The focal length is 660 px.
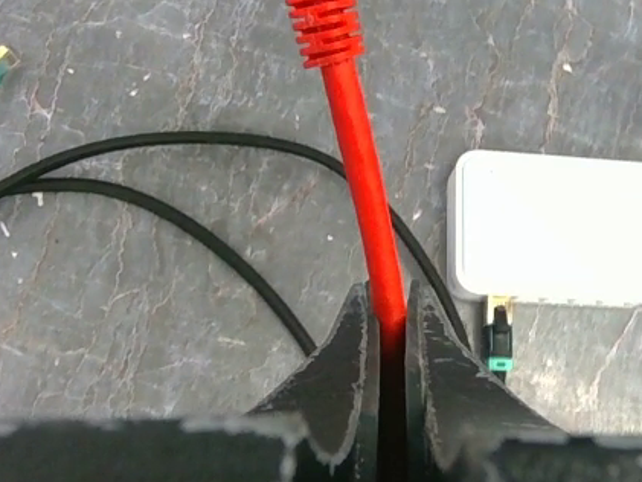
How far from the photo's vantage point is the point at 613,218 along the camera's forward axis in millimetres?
305

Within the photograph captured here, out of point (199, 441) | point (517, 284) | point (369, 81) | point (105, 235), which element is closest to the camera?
point (199, 441)

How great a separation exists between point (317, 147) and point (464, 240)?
3.51 inches

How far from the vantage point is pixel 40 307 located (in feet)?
1.030

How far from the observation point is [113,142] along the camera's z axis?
1.052ft

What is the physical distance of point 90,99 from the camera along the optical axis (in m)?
0.340

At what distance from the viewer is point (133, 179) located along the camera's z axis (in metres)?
0.330

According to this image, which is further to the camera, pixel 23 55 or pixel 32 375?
pixel 23 55

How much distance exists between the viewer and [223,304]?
1.034 feet

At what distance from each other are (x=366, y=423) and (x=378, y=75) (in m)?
0.291

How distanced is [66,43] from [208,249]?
0.130 meters

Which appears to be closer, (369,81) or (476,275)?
(476,275)

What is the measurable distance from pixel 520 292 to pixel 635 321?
70 millimetres

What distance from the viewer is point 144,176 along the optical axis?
33.1 cm

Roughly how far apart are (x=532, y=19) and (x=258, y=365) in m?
0.238

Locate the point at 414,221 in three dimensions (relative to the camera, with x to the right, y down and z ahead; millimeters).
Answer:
(47, -10, 327)

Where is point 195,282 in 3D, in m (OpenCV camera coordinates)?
(-0.057, 0.019, 0.318)

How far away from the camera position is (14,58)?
343mm

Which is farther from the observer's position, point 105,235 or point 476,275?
point 105,235

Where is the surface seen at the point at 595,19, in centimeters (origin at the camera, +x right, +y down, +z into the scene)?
(15.7, -12.8, 35.8)

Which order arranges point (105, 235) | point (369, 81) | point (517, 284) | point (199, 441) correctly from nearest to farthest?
point (199, 441)
point (517, 284)
point (105, 235)
point (369, 81)

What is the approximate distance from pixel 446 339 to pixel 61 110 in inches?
11.19

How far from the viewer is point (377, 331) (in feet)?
0.372
